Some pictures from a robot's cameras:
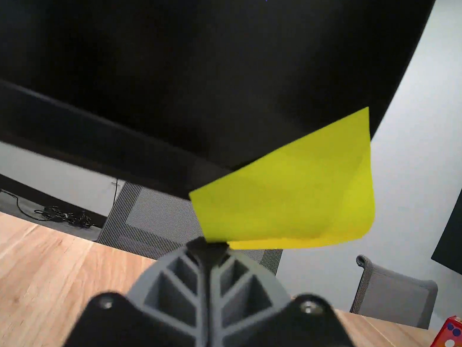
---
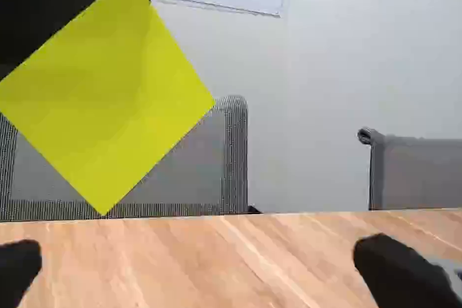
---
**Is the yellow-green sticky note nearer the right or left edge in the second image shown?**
left

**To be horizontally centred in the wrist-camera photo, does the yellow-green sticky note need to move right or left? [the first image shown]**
left

